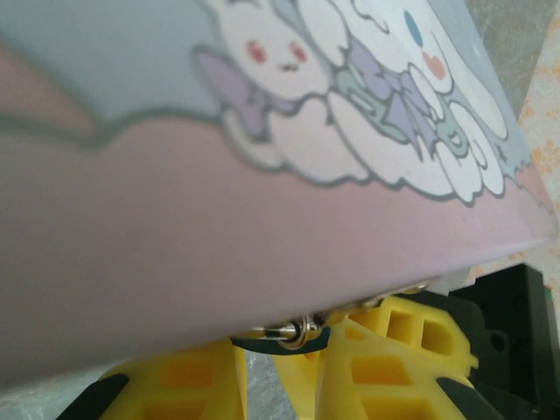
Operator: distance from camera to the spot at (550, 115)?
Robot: 55.4 centimeters
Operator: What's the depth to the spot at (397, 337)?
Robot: 11.4 centimeters
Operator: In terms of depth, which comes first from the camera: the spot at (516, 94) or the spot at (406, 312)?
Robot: The spot at (406, 312)
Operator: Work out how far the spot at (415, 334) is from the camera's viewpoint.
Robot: 11.2 centimeters
